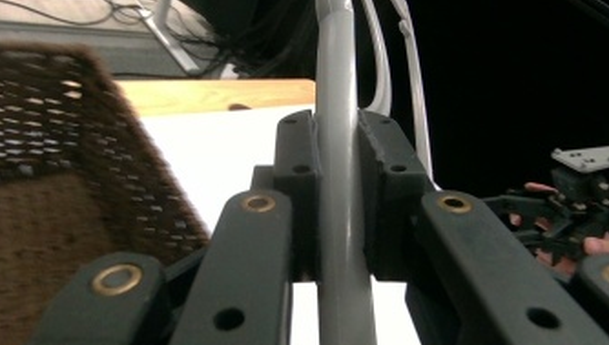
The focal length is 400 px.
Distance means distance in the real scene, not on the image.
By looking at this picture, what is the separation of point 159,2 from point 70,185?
1882 mm

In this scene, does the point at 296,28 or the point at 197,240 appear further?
the point at 296,28

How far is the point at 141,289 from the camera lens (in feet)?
0.19

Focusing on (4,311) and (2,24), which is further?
(2,24)

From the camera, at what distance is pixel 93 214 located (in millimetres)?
342

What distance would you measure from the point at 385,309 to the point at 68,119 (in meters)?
0.36

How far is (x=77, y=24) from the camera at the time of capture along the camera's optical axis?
1.72 m

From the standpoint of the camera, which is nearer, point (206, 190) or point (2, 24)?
point (206, 190)

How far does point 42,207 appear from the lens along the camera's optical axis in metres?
0.33

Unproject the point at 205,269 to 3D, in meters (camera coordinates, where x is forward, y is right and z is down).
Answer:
(0.061, -0.015, 0.015)

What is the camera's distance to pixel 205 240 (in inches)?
9.27

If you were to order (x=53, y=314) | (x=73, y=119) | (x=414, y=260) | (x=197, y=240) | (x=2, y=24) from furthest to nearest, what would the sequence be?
(x=2, y=24)
(x=73, y=119)
(x=197, y=240)
(x=414, y=260)
(x=53, y=314)

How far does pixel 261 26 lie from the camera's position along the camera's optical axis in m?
1.86

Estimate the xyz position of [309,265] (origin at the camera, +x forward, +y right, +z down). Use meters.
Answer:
(0.092, 0.001, 0.022)

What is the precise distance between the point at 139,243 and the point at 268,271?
278 mm

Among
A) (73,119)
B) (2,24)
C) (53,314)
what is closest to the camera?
(53,314)

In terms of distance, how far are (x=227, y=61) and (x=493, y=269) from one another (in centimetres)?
207.4

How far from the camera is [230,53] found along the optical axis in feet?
6.59

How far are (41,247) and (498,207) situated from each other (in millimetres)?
475

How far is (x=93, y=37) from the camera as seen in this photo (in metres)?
1.71

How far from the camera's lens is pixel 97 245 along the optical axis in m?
0.32

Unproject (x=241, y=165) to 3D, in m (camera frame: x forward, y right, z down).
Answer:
(0.490, -0.077, -0.009)

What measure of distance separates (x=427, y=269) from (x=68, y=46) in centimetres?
31.9
